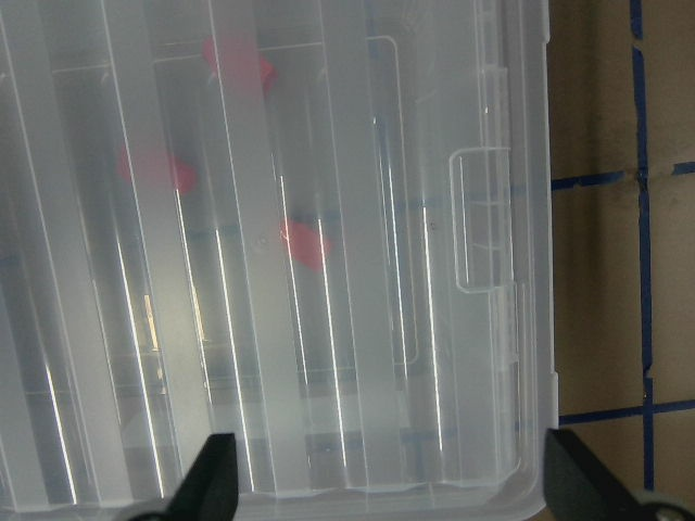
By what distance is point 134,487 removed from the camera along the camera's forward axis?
0.327 meters

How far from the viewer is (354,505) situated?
1.069 ft

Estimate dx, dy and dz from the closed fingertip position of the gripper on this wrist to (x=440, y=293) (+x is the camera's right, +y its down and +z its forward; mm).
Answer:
(42, -38, 148)

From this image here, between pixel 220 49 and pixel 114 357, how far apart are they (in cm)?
19.7

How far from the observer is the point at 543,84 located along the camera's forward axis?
28.2cm

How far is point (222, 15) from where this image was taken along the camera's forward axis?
278 mm

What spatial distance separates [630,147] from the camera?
0.461 meters

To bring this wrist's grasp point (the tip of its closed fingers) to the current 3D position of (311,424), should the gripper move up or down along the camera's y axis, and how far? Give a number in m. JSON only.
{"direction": "down", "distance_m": 0.047}

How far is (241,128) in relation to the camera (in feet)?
0.946

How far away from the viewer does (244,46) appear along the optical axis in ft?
0.921

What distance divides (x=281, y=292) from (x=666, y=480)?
0.477 metres

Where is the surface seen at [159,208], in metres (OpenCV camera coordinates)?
(-0.115, -0.028, 0.296)

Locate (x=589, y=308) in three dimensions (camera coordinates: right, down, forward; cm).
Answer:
(22.9, 5.0, 48.8)

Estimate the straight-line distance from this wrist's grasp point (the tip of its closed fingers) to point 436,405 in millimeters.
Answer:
168

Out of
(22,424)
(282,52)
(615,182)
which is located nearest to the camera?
(282,52)

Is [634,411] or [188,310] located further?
[634,411]

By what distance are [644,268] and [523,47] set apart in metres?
0.302

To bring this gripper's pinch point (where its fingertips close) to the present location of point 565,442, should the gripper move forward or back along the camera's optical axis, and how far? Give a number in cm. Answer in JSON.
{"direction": "back", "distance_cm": 2.6}

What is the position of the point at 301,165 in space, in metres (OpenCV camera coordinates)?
(-0.031, -0.053, 0.292)

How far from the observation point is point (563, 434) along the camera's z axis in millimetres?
138

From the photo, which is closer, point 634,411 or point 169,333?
point 169,333

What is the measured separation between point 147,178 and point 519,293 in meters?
0.231

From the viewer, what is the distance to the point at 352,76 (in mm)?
284

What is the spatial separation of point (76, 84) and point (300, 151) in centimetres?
13.2

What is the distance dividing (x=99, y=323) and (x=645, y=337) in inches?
18.96

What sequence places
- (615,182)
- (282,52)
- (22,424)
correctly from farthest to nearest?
(615,182), (22,424), (282,52)

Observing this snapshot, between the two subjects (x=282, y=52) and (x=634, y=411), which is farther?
(x=634, y=411)
